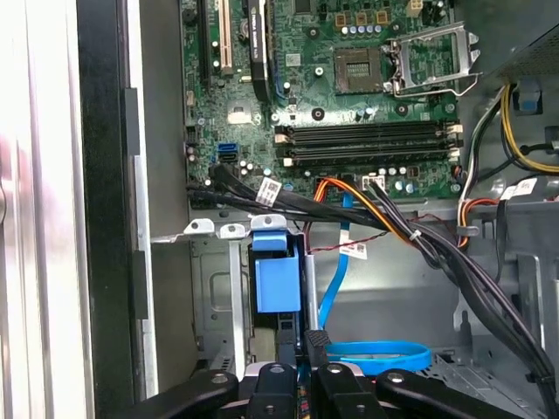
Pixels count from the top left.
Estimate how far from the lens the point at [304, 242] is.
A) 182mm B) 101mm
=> A
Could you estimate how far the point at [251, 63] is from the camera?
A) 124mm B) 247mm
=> B
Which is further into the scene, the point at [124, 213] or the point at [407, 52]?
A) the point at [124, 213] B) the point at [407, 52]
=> B
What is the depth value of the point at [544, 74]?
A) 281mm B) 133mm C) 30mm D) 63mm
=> A
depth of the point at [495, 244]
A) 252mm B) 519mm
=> A
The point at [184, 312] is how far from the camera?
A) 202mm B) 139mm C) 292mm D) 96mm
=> C
